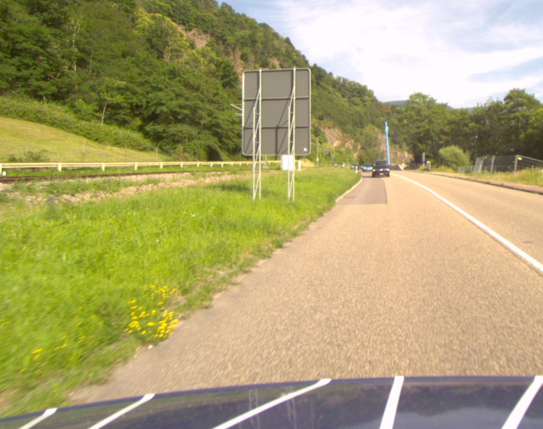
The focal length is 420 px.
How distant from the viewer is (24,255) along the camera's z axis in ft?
23.7

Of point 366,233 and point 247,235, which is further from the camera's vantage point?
point 366,233

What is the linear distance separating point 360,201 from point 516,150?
159ft

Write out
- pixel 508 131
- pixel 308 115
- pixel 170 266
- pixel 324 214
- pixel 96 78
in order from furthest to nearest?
pixel 96 78, pixel 508 131, pixel 308 115, pixel 324 214, pixel 170 266

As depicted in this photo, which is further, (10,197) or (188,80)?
(188,80)

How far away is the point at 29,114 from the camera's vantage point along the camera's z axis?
57.8 meters

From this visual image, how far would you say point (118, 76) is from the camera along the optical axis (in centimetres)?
6341

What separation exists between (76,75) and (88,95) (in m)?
3.53

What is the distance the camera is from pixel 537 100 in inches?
2004

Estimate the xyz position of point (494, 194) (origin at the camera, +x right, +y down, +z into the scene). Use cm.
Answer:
(1076, -83, 1819)

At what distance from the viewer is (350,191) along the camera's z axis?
23.2 metres

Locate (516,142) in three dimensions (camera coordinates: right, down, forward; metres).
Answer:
(35.36, -10.12, 53.03)

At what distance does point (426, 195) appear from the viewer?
1968 cm

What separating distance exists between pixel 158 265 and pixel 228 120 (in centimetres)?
5700

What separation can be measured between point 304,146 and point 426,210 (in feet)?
16.0

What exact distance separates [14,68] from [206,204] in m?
59.0

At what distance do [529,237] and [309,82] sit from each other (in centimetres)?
928

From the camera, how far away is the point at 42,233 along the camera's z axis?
9.03 meters

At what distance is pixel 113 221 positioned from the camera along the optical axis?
1023 centimetres

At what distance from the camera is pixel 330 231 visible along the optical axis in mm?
10621

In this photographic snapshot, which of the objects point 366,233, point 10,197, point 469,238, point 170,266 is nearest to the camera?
point 170,266

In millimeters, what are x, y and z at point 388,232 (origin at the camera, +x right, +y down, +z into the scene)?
(2914, 484, 10038)

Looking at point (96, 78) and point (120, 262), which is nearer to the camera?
point (120, 262)
